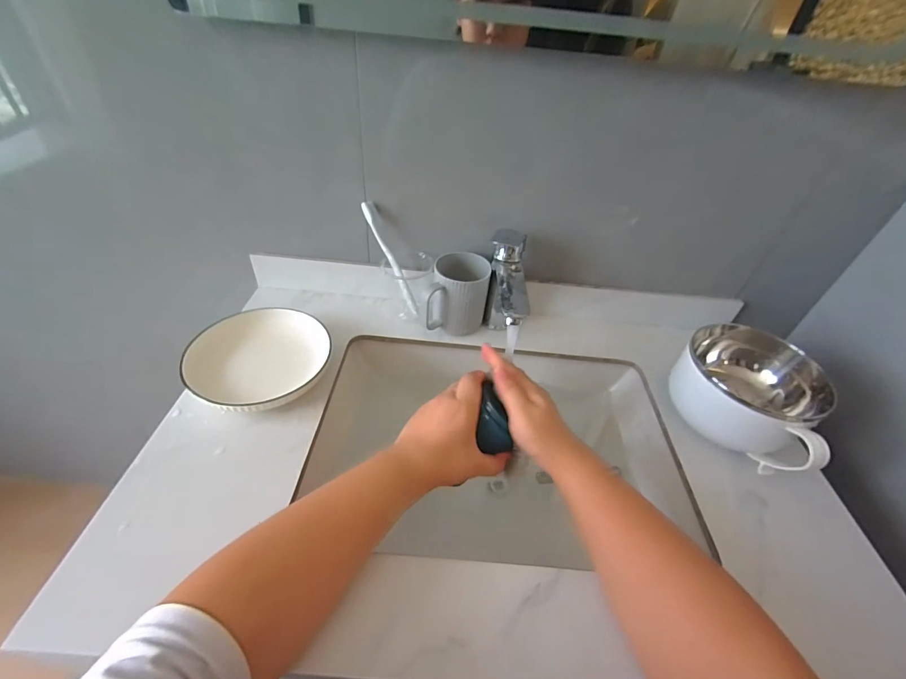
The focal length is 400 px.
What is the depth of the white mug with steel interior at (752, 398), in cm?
48.8
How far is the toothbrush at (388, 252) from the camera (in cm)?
58.4
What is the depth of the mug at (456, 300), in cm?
59.3
